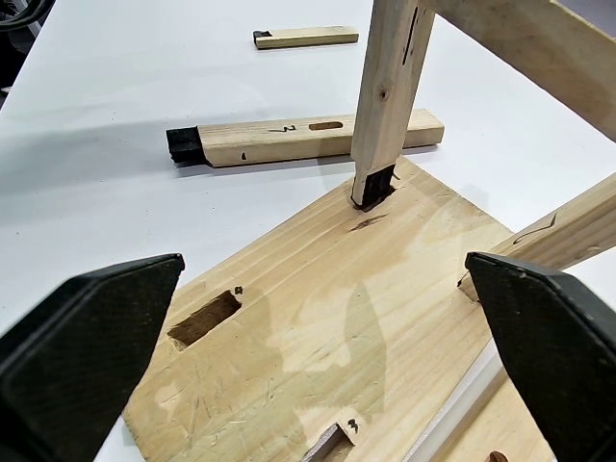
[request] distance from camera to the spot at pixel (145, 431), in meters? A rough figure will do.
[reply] around 0.13 m
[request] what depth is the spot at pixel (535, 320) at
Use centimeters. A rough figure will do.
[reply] around 7 cm
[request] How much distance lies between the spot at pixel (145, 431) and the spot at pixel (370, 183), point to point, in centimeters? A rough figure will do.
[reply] around 18 cm
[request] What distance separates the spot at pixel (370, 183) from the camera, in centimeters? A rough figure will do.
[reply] around 20 cm
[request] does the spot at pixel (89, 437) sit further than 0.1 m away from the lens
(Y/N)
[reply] N
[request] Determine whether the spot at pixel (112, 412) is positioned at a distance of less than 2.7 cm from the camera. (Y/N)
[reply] N
